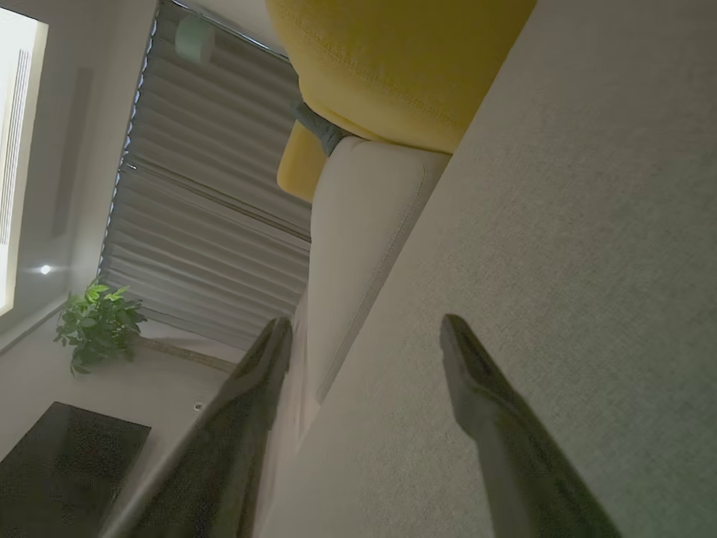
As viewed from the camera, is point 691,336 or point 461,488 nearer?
point 691,336

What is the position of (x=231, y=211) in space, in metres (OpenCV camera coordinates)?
(-1.302, -0.582, 3.846)

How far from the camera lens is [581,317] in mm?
171

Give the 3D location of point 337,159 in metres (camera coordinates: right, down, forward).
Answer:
(-0.115, -0.588, 2.041)

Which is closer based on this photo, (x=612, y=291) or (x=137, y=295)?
(x=612, y=291)

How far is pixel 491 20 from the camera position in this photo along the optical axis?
0.485 m

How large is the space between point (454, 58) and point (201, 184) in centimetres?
371.2

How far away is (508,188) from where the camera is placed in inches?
10.56

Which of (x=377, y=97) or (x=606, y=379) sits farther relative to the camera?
(x=377, y=97)

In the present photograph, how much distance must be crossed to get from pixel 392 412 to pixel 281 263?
3.893 metres

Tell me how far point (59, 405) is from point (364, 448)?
3369 millimetres

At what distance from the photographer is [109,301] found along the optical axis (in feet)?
11.025

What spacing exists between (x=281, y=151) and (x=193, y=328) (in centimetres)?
227.4

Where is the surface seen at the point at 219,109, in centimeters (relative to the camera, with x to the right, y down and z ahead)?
(-129.0, -148.0, 353.7)

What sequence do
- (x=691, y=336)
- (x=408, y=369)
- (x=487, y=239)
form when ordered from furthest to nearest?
1. (x=408, y=369)
2. (x=487, y=239)
3. (x=691, y=336)

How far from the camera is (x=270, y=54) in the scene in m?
3.411

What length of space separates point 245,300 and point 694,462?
14.287ft

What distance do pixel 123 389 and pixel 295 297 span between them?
1.880 metres

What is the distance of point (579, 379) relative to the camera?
6.28 inches

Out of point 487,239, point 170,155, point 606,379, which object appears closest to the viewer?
point 606,379

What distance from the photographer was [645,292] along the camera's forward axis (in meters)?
0.149

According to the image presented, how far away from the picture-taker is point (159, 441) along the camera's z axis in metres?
2.847

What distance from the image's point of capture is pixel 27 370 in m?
2.893
